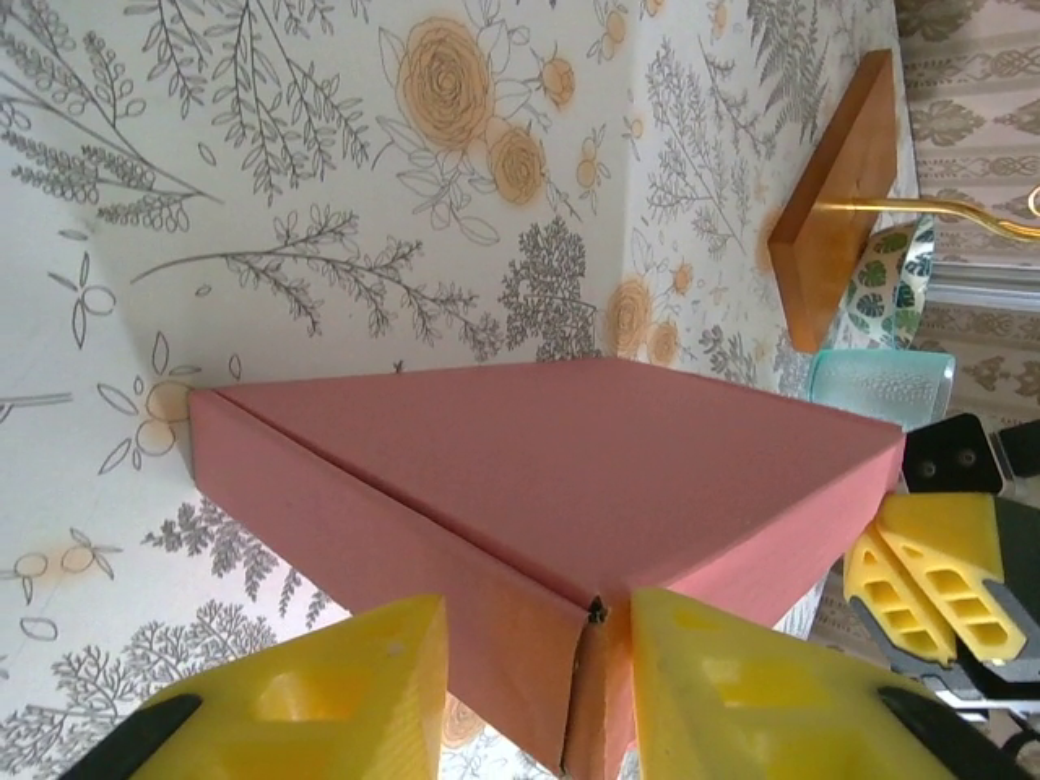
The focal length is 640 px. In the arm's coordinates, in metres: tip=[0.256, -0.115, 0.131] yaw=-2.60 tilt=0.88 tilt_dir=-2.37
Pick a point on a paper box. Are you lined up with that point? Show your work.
Paper box: pixel (537, 491)
Going straight down, the gripper lands at: (537, 622)
Error right in the picture ≈ 0.025 m
Error up in the picture ≈ 0.006 m
Picture right, in the arm's axes = (cos(yaw), sin(yaw)) = (cos(-2.60), sin(-2.60)) = (-0.857, -0.516)
Picture up, in the arm's axes = (-sin(yaw), cos(yaw)) = (0.516, -0.857)
Move = error right × picture right + error up × picture up = 0.025 × (-0.857, -0.516) + 0.006 × (0.516, -0.857) = (-0.018, -0.018) m
New position = tip + move = (0.256, -0.115) + (-0.018, -0.018) = (0.238, -0.133) m
Length of the move = √((-0.018)² + (-0.018)²) = 0.025 m
Lined up (within 0.02 m)? 0.025 ≥ 0.02, so no
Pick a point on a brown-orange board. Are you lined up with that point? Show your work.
Brown-orange board: pixel (818, 242)
Going straight down, the gripper lands at: (537, 622)
Error right in the picture ≈ 0.425 m
Error up in the picture ≈ 0.033 m
Picture right, in the arm's axes = (cos(yaw), sin(yaw)) = (cos(-2.60), sin(-2.60)) = (-0.857, -0.516)
Picture up, in the arm's axes = (-sin(yaw), cos(yaw)) = (0.516, -0.857)
Move = error right × picture right + error up × picture up = 0.425 × (-0.857, -0.516) + 0.033 × (0.516, -0.857) = (-0.347, -0.248) m
New position = tip + move = (0.256, -0.115) + (-0.347, -0.248) = (-0.091, -0.363) m
Length of the move = √((-0.347)² + (-0.248)²) = 0.427 m
Lined up (within 0.02 m)? 0.427 ≥ 0.02, so no
